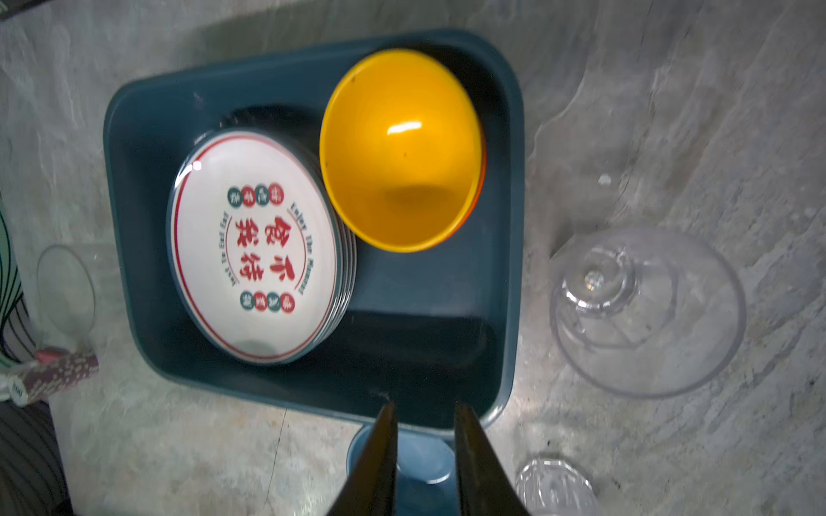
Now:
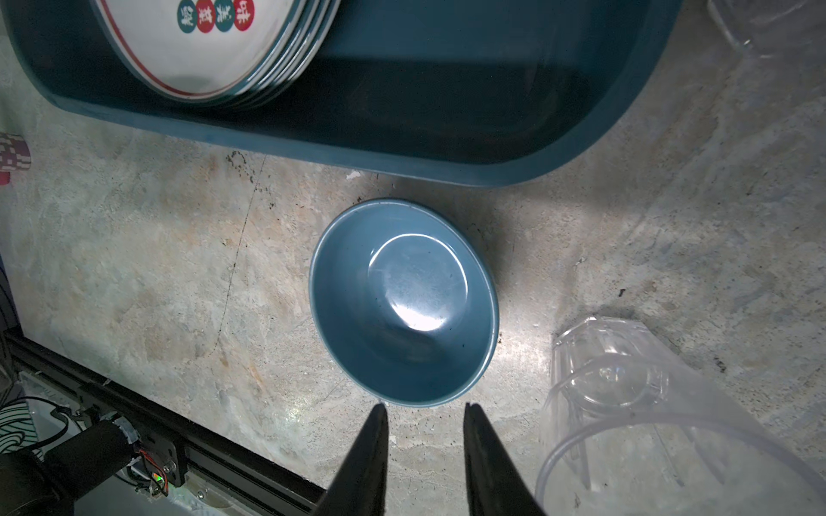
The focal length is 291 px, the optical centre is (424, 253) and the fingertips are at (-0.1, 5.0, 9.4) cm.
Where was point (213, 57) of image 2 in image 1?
[269, 329]
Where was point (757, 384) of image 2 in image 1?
[640, 493]
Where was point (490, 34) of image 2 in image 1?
[437, 300]
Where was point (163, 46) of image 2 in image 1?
[231, 320]
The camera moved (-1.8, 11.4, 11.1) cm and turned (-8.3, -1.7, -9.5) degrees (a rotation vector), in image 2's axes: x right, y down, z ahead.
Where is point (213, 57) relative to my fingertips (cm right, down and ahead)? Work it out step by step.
Match in image 1: (269, 329)
Lens distortion: small, but non-square pixels can throw off triangulation
Depth ≈ 18.0 cm
Right of the camera ≈ -13.2 cm
Down from the camera ≈ -11.4 cm
From the fingertips = (right, down, depth) − fingertips = (-13.2, -11.4, 18.0) − (-0.1, 5.0, 9.4) = (-13.1, -16.4, 8.6) cm
Would closing now pinch that exact spot? no
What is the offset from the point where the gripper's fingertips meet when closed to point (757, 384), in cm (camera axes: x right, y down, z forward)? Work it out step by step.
Match in image 1: (640, 493)
Lens distortion: small
With the camera's turn undone = (640, 493) rotated by (8.3, 1.7, 9.5) degrees = (594, 462)
Disparity in x = 594 − 757 = -163 px
Pixels from centre = 594 − 424 = 170 px
Depth = (focal length × move right − pixels from centre × move ahead) / disparity = (291 × (-1.8) − 170 × 11.1) / (-163) = (-523.8 − 1887) / (-163) = -2410.8 / (-163) = 14.8 cm
Right of the camera ≈ 17.0 cm
Down from the camera ≈ 6.3 cm
From the fingertips = (right, down, depth) − fingertips = (17.0, 6.3, 14.8) − (-0.1, 5.0, 9.4) = (17.1, 1.3, 5.4) cm
Would closing now pinch that exact spot? no
